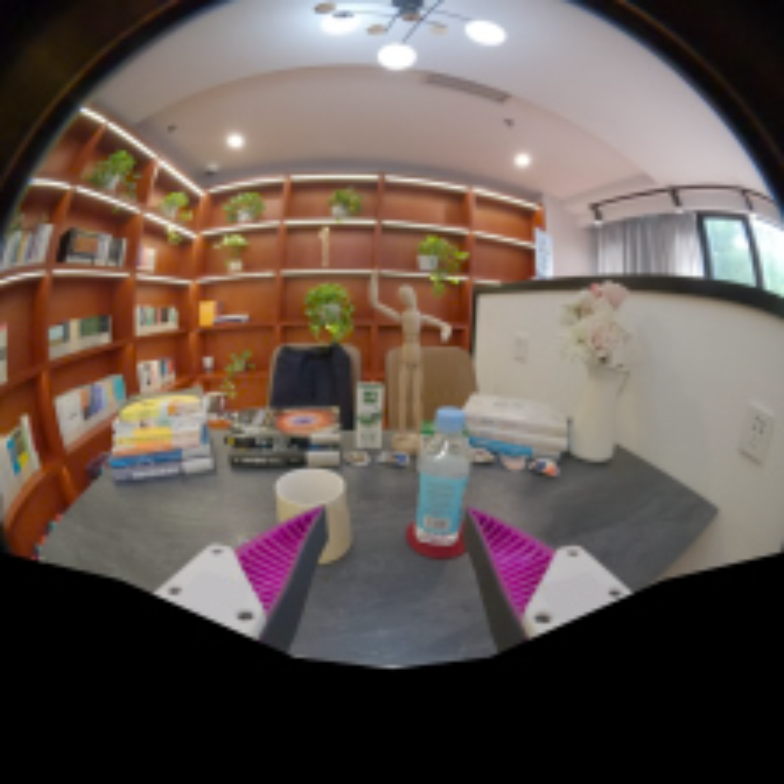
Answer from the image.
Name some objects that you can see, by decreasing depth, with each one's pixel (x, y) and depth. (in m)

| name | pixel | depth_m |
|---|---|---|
| green potted plant | [243, 362] | 2.414 |
| green potted plant | [439, 257] | 2.303 |
| green potted plant | [330, 309] | 2.303 |
| green potted plant | [341, 201] | 2.114 |
| green potted plant | [232, 243] | 2.053 |
| green potted plant | [243, 208] | 1.966 |
| beige chair | [446, 372] | 1.286 |
| dark blue jacket | [320, 376] | 1.173 |
| book | [481, 411] | 0.626 |
| wooden mannequin figure | [411, 379] | 0.602 |
| green white carton | [369, 414] | 0.597 |
| white flower vase | [593, 425] | 0.531 |
| pink white flower bouquet | [593, 330] | 0.477 |
| beige ceramic mug | [316, 488] | 0.347 |
| red round coaster | [456, 547] | 0.321 |
| clear plastic water bottle | [446, 460] | 0.308 |

